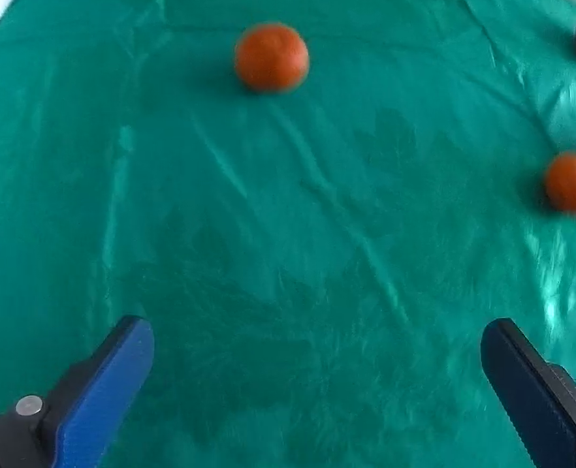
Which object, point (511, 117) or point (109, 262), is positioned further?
point (511, 117)

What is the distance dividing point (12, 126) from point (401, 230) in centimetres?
19.0

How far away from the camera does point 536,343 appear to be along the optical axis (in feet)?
0.485

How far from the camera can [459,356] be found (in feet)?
0.466

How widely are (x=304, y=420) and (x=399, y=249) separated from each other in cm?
7.7

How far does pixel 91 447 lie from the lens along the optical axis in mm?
74

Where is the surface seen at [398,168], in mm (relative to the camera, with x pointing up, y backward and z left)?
(30, -179, -51)

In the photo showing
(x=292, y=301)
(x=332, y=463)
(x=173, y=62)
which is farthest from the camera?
(x=173, y=62)

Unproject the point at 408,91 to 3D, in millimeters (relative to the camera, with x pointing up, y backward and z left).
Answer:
(78, -204, -66)

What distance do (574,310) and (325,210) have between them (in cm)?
13.2

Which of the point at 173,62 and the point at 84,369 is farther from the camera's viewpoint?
the point at 173,62

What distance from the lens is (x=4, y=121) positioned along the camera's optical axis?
0.159 m

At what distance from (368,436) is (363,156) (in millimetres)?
119

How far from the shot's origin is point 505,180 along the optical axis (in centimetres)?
18.6

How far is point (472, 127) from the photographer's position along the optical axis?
7.87 inches

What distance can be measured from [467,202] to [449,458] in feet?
0.375

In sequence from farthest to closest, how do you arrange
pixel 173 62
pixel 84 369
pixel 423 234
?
pixel 173 62 > pixel 423 234 > pixel 84 369

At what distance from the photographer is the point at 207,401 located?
0.125 m

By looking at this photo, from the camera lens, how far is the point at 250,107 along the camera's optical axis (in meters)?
0.182

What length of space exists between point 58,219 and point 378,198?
0.134 metres

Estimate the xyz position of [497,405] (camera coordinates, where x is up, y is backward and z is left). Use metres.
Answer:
(-0.070, -0.134, -0.081)

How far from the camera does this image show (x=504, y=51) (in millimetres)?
246
